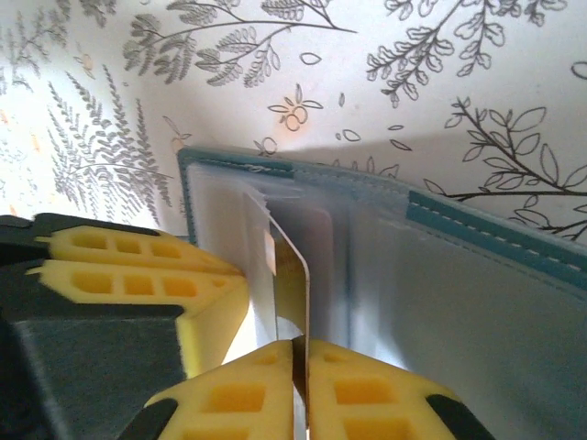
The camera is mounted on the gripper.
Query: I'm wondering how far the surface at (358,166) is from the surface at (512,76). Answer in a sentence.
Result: The vector from the surface at (512,76) to the surface at (358,166) has a length of 1.6 in.
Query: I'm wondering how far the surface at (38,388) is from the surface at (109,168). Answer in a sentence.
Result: The vector from the surface at (109,168) to the surface at (38,388) has a length of 5.5 in.
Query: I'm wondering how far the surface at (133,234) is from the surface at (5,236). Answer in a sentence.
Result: The vector from the surface at (5,236) to the surface at (133,234) has a length of 1.4 in.
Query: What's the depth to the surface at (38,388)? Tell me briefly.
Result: The depth at the surface at (38,388) is 3.2 in.
